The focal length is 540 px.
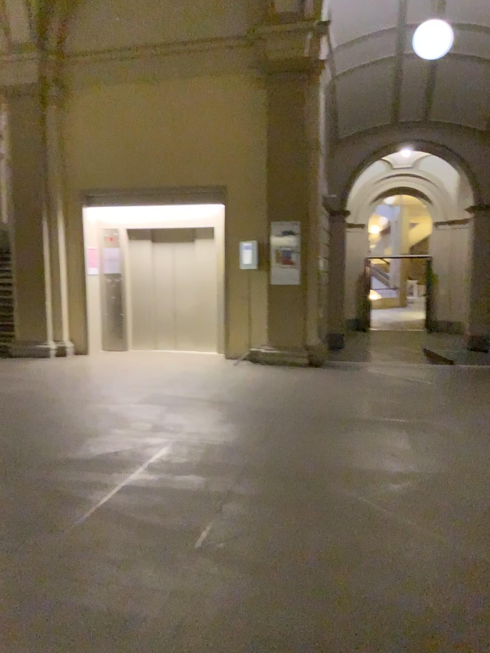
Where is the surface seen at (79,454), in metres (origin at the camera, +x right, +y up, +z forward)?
(-1.22, -1.00, 4.03)

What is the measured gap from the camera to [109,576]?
244 centimetres

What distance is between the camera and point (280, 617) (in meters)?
2.17

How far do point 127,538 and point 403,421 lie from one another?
9.57 feet

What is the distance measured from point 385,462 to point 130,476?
1.78 meters

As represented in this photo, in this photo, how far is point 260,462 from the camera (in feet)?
12.8

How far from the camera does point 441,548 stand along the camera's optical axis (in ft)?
8.82

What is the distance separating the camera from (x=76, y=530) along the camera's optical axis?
9.39 ft

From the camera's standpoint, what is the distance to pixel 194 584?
93.9 inches

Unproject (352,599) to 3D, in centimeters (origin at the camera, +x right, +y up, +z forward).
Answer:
(45, -117, 228)

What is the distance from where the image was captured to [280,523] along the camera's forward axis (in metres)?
2.95

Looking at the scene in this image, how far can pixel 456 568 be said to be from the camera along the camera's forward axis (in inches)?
98.4

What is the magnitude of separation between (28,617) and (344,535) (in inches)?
60.0

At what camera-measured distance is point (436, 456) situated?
3992 millimetres

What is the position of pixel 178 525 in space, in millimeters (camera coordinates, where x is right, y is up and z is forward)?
(-350, -1106, 2920)
